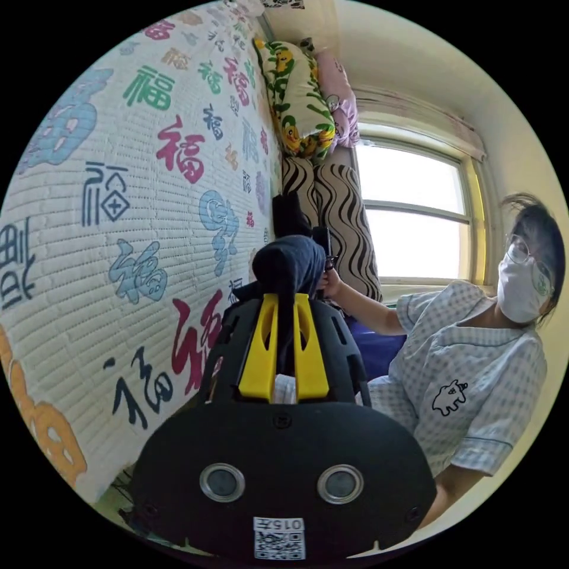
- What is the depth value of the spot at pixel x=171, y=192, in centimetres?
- Around 18.8 centimeters.
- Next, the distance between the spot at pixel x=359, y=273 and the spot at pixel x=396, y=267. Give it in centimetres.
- Around 74.6 centimeters.
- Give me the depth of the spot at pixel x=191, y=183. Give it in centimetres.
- Around 22.4 centimeters.
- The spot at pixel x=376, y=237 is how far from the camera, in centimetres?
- Around 147.7 centimeters.
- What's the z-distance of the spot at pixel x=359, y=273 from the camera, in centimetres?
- Around 108.0 centimeters.
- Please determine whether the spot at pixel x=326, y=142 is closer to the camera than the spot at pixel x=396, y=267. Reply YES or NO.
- YES.
